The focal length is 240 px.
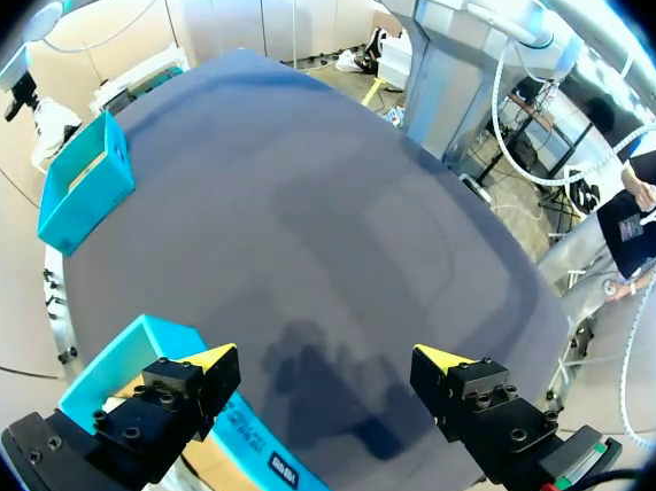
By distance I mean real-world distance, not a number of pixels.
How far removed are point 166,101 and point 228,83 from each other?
25.5 cm

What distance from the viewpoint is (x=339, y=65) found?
2.131 meters

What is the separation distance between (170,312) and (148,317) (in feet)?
0.480

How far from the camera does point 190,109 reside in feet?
1.981

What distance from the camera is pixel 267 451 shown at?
0.225 metres

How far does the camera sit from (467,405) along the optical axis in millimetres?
58

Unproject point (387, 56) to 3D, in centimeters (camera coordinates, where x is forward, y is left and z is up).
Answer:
(182.6, -59.2, 189.2)

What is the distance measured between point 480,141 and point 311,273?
89.53 inches

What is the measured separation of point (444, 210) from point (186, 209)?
1.779ft

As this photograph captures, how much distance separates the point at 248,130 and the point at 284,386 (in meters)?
0.576

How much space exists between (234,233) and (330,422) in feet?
1.197

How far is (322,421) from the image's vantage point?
0.988 ft

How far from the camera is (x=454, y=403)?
0.066m

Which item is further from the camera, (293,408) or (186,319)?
(186,319)

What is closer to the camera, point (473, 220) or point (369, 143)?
point (473, 220)

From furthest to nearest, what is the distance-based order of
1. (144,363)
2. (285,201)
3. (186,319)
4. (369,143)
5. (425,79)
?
(425,79), (369,143), (285,201), (186,319), (144,363)

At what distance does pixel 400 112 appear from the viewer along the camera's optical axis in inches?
47.30

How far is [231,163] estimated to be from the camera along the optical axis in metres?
0.499

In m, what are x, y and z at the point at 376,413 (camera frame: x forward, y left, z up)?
(0.309, -0.077, -0.262)

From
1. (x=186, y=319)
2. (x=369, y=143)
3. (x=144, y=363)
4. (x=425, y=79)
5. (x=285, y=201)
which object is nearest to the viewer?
(x=144, y=363)

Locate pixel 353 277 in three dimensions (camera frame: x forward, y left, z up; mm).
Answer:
(403, -42, -53)

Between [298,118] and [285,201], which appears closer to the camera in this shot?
[285,201]

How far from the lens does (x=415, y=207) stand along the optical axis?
47.1 cm
